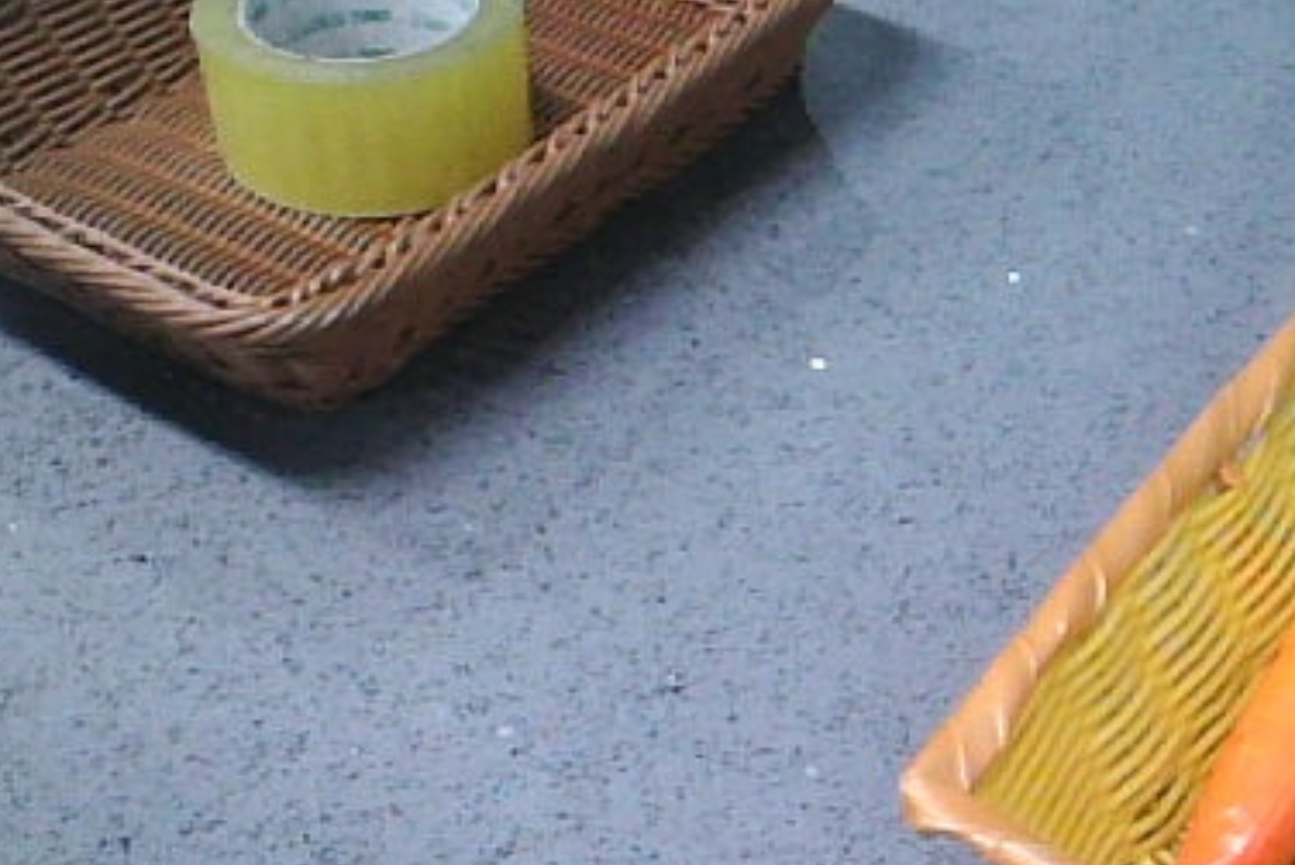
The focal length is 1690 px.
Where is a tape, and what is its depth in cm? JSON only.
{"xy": [401, 15], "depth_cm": 60.7}
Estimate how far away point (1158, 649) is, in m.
0.400
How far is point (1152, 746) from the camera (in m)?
0.396
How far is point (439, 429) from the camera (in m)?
0.521
